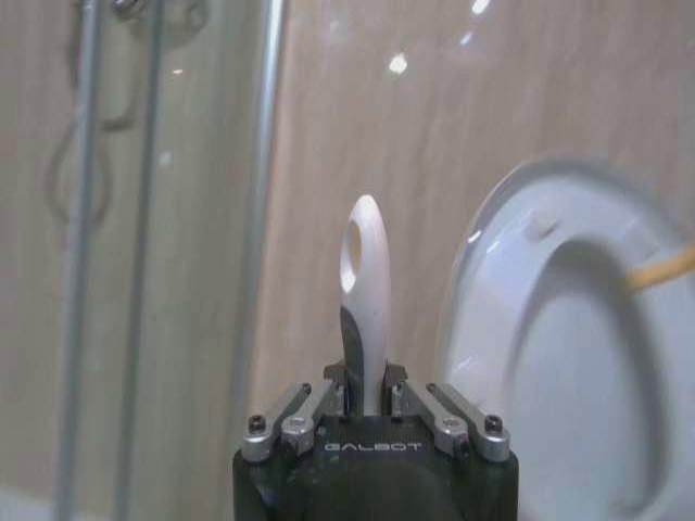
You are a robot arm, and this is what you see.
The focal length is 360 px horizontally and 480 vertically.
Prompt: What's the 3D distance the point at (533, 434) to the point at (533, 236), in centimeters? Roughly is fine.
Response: Approximately 23cm

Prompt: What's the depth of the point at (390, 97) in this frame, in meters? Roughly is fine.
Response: Approximately 0.75m

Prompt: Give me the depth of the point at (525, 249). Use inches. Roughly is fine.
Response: Approximately 20in

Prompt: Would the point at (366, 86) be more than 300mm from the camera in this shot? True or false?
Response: True

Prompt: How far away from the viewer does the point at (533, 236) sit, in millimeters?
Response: Approximately 512mm

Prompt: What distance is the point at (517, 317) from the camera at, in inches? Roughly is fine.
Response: Approximately 20in

